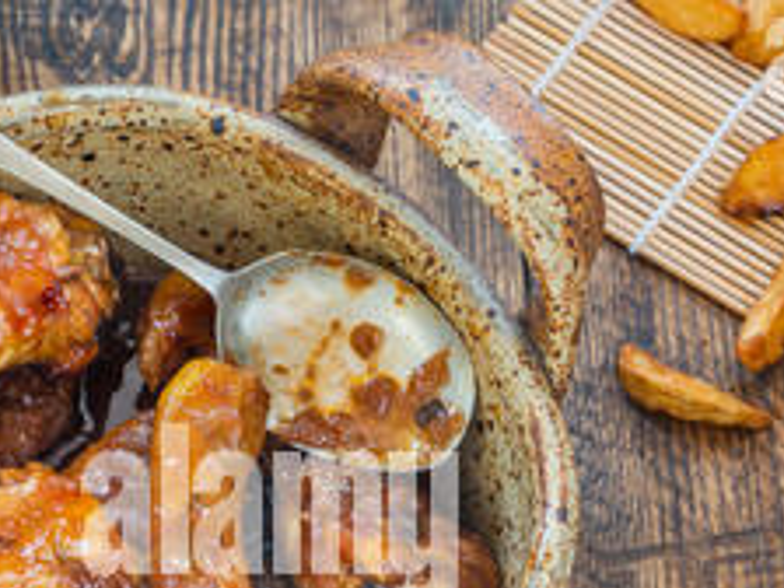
> the spoon bowl at 348,358, width
Use mm.
51 mm
> Okay, and how long is the spoon bowl at 348,358? Use mm.
It's 73 mm long.
